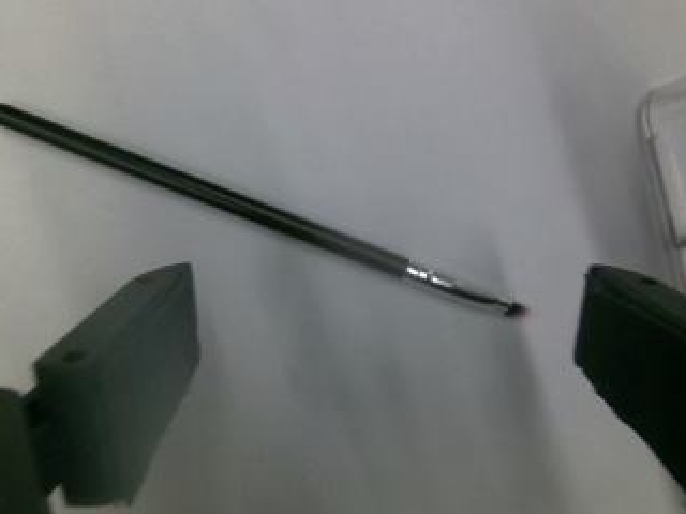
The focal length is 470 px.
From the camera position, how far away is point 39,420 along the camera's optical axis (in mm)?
61

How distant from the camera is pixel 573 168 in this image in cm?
12.8

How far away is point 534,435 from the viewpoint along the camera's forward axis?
0.427ft

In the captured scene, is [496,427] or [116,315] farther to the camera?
[496,427]

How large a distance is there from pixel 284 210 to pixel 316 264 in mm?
17

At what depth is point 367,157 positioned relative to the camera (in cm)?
12.5

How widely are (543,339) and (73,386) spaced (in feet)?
0.376

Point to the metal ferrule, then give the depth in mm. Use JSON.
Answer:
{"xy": [427, 277], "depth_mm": 127}

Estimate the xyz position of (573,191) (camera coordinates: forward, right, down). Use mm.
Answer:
(129, 64, -18)

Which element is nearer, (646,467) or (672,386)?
(672,386)

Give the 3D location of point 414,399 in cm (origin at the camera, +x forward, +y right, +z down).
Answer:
(12.8, 2.0, 3.9)

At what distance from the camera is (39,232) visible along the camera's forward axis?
0.122m

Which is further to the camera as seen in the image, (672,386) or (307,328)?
(307,328)

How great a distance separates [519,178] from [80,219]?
11.8 centimetres

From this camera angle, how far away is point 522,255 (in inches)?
5.06

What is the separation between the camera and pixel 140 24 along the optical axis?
0.398ft

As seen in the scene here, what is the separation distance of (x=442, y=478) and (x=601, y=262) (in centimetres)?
7.5

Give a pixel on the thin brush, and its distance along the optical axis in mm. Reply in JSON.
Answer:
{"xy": [245, 202], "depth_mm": 122}

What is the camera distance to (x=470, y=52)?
0.413ft
